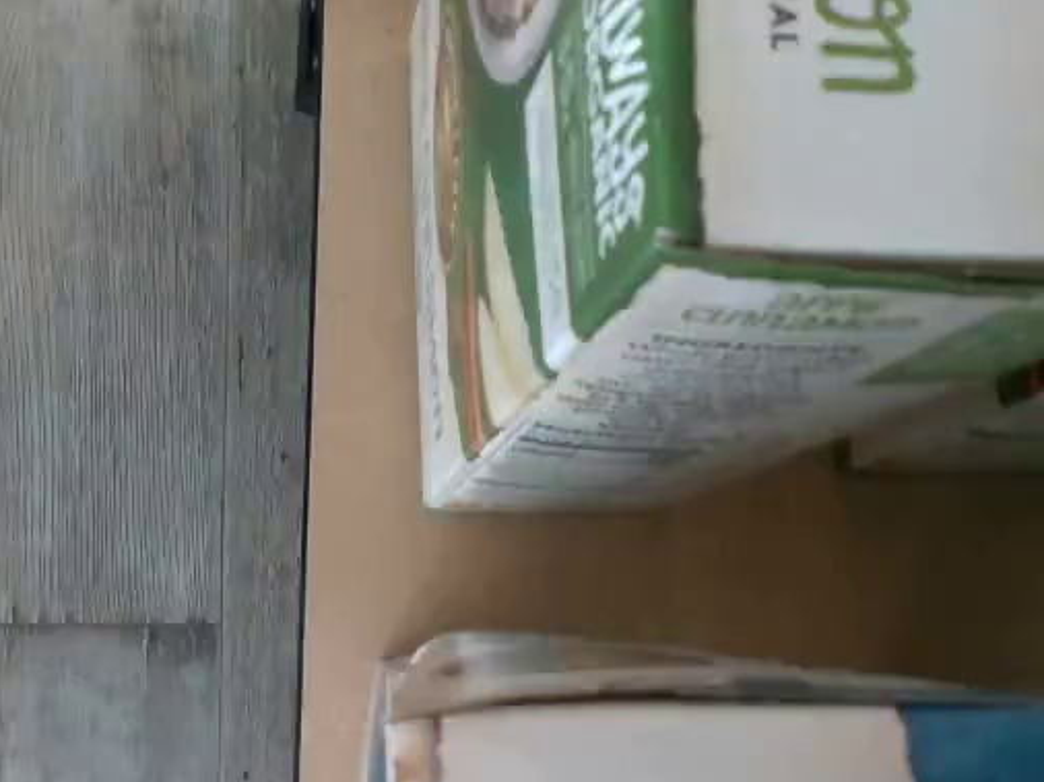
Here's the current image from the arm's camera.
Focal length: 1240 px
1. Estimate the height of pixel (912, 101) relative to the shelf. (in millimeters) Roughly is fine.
201mm
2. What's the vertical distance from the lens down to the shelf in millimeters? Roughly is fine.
315mm
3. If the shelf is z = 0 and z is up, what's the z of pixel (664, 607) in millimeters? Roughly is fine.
0mm
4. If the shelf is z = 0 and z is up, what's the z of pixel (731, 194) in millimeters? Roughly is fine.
202mm
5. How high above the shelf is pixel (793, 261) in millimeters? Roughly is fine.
201mm
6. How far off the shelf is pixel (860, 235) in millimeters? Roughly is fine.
201mm
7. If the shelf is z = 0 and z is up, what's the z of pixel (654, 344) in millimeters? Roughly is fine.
173mm
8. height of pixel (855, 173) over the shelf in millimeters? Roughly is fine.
202mm
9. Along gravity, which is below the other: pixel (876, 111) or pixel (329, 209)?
Pixel (329, 209)
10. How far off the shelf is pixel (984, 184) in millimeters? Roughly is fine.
201mm
